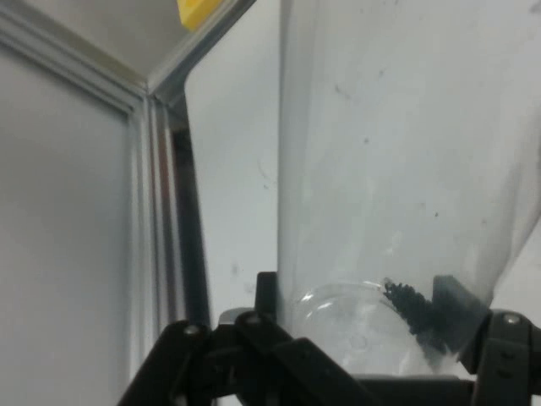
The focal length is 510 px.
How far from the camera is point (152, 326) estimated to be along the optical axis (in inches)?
25.89

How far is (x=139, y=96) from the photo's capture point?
1.003 metres

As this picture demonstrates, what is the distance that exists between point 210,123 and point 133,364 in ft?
1.098

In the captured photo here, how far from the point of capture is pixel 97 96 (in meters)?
0.967

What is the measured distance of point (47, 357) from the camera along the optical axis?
59.9 cm

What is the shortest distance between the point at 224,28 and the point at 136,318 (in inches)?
20.83

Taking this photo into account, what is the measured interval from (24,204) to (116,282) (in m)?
0.165

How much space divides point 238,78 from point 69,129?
33.2 cm

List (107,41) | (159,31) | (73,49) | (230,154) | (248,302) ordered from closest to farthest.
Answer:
(248,302) < (230,154) < (73,49) < (107,41) < (159,31)

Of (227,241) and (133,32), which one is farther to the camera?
(133,32)

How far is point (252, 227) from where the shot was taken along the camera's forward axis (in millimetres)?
552

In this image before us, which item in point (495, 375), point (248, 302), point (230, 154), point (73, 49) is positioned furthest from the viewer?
point (73, 49)

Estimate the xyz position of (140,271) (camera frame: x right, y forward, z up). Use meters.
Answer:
(-0.187, 0.735, -0.098)

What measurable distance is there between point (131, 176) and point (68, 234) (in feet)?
0.647

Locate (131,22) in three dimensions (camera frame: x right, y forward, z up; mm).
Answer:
(-352, 1302, 456)

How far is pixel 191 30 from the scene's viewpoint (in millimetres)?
1017

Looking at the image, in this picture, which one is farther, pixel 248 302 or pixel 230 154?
pixel 230 154

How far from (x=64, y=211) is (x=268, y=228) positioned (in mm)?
368

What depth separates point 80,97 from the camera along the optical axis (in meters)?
0.935

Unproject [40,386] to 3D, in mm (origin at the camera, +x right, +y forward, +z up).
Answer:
(-254, 571, -204)

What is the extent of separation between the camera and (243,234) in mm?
558

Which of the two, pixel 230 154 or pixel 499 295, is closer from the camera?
pixel 499 295

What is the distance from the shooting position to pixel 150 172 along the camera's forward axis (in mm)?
871
